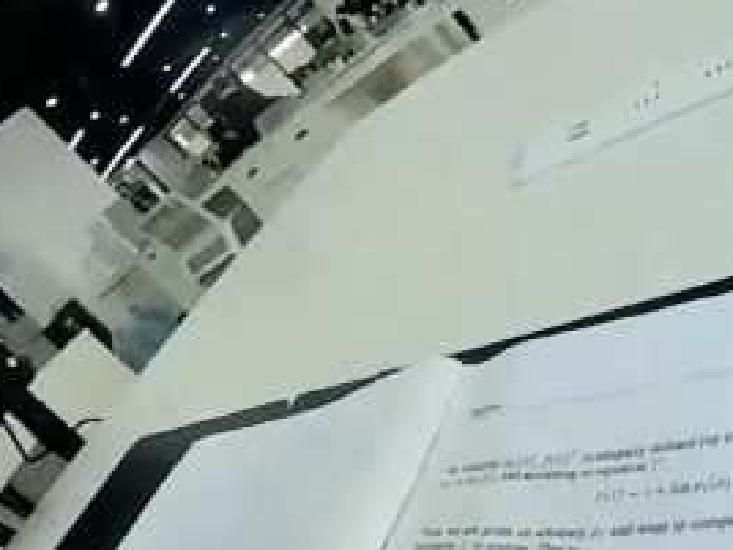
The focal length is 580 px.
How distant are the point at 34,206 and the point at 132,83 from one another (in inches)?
73.32

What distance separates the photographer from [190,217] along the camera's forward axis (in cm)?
315.3

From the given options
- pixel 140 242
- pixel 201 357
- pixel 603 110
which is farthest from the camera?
pixel 140 242

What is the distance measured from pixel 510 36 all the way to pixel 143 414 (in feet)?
1.990

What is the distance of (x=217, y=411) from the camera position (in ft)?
1.025

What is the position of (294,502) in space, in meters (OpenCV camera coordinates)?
(-0.022, 0.073, 0.175)

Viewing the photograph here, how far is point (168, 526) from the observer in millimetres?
224

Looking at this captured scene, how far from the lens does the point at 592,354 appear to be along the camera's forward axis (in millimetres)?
136

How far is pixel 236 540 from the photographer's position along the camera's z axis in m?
0.179

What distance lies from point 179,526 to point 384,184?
334 mm

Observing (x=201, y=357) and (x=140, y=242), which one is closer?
(x=201, y=357)

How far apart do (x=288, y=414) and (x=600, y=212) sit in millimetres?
156

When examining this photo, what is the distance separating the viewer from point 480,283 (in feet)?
0.749

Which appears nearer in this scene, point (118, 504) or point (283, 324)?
point (118, 504)

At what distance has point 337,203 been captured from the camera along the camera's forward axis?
548mm

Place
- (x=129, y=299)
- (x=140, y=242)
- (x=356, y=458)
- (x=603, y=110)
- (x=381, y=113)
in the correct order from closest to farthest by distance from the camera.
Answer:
(x=356, y=458) < (x=603, y=110) < (x=381, y=113) < (x=140, y=242) < (x=129, y=299)

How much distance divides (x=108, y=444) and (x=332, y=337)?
26.6 cm

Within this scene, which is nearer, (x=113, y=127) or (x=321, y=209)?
(x=321, y=209)

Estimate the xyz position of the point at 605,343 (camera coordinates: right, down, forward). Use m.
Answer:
(0.061, 0.014, 0.137)

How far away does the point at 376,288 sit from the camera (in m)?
0.303

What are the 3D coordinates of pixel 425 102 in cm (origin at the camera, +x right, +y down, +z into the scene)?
(7.7, -20.7, 67.5)

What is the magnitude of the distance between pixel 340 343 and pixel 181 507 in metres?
0.107

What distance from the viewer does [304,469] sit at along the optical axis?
0.190 meters
